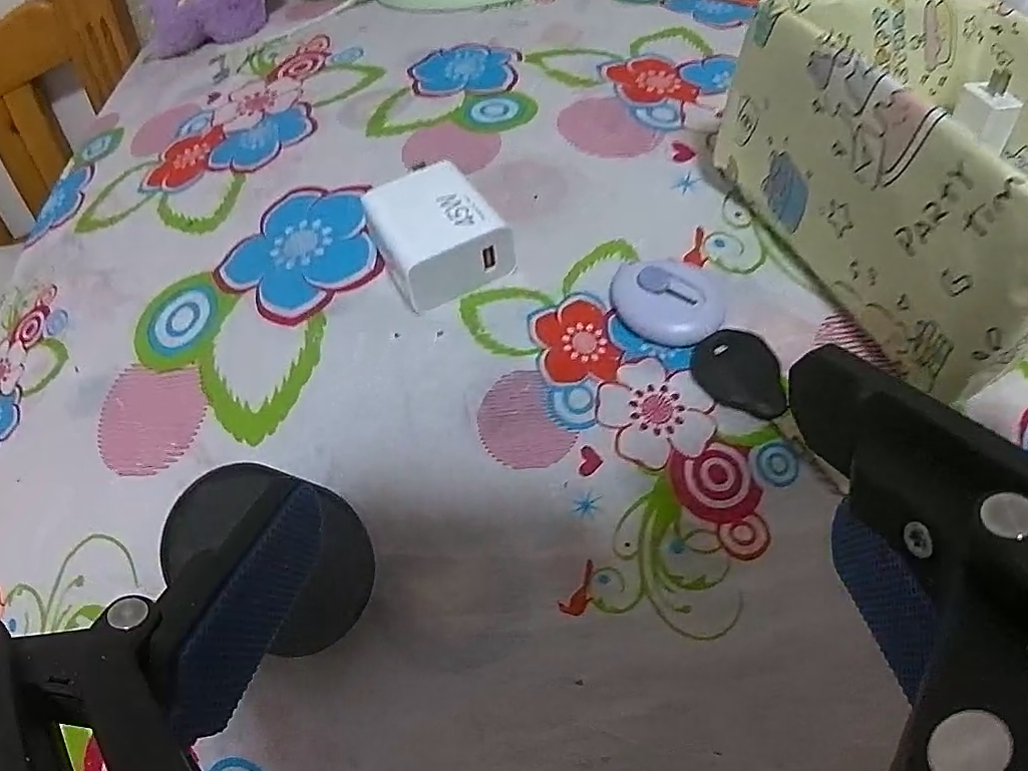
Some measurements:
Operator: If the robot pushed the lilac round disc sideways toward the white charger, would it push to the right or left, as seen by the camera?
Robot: left
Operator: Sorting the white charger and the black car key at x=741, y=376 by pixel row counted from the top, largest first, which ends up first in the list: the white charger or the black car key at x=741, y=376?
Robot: the black car key
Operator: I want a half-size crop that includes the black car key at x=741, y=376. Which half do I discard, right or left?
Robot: left
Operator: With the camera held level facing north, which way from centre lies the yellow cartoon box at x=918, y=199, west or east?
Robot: east
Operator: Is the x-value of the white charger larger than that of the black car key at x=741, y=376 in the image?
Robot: no
